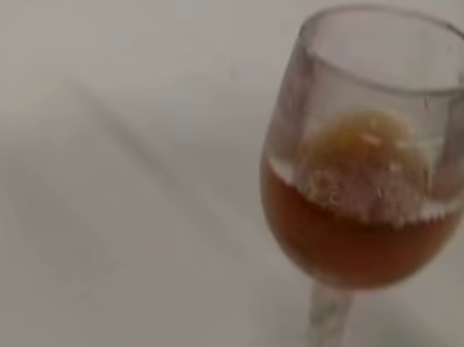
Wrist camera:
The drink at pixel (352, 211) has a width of 2 inches.
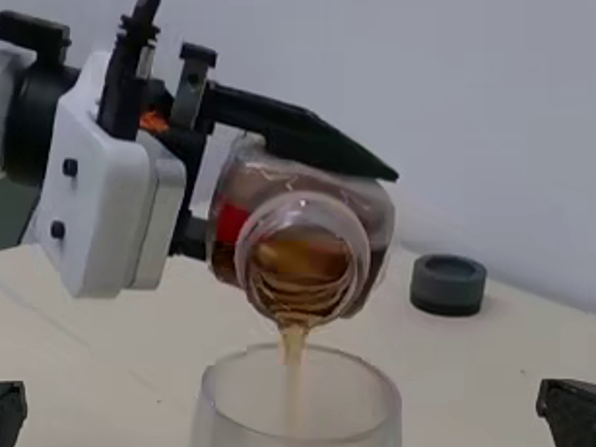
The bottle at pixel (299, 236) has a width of 2 inches.
